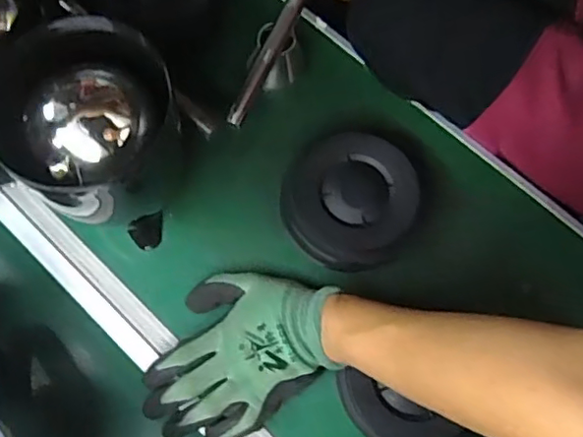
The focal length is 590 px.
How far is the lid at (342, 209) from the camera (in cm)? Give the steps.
Endpoints: (280, 200), (421, 200)
Real size ~ 12.9 cm
Size in the image = 421 - 280 = 141 px
Depth = focal length * real size / size in the image = 590 * 12.9 / 141 = 54.0 cm
